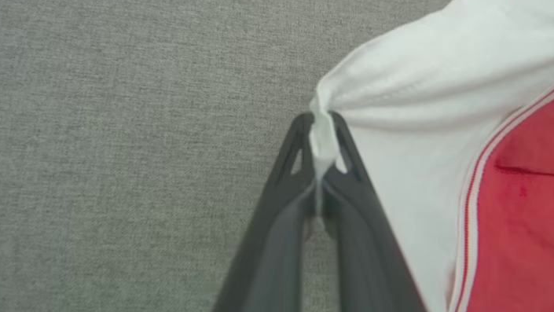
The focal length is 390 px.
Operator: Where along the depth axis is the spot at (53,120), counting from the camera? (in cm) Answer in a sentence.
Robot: I'd say 15.5cm.
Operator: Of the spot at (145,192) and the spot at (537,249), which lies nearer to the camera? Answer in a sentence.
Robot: That would be the spot at (145,192).
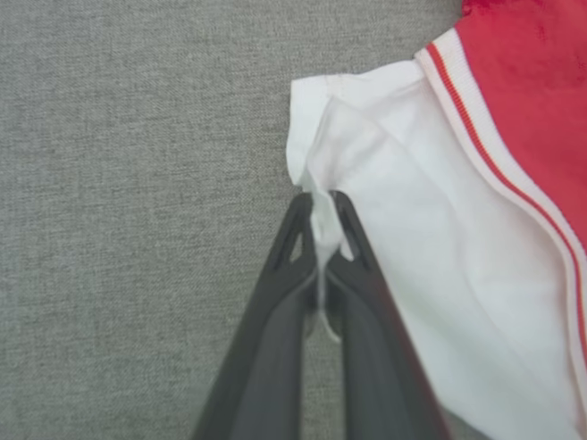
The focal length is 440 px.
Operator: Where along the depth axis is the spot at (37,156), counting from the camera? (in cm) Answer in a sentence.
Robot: I'd say 14.5cm.
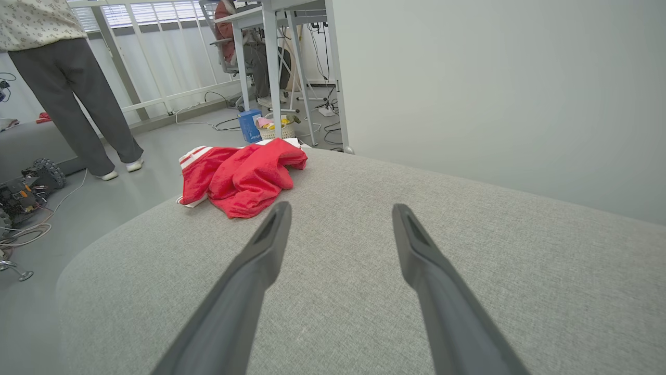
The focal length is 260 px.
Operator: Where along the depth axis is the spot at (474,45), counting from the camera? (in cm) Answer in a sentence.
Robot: I'd say 44.8cm.
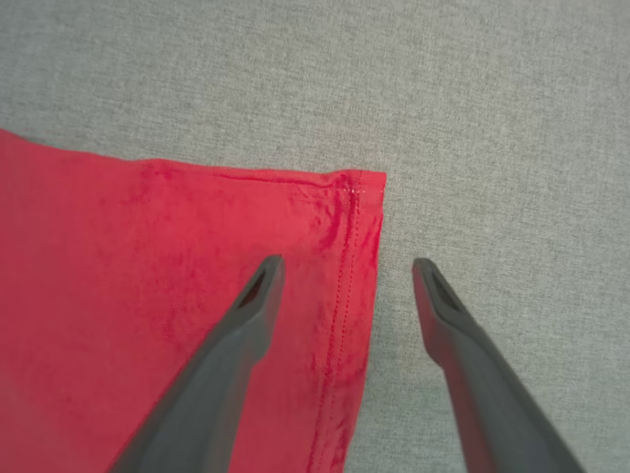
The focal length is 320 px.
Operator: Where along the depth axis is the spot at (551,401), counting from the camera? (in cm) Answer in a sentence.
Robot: I'd say 14.3cm.
